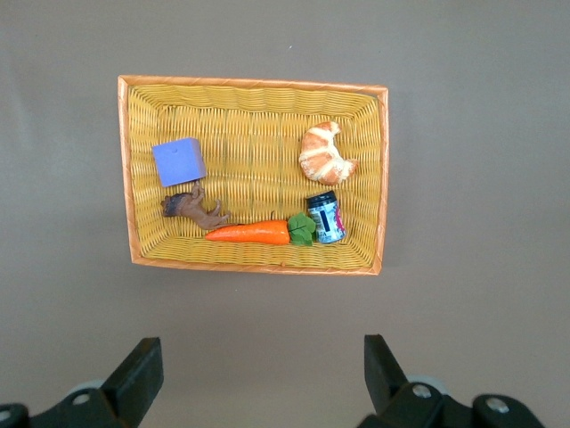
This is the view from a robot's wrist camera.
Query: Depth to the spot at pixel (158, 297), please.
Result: 0.609 metres
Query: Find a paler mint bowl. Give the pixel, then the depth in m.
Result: I don't see any paler mint bowl in this image.
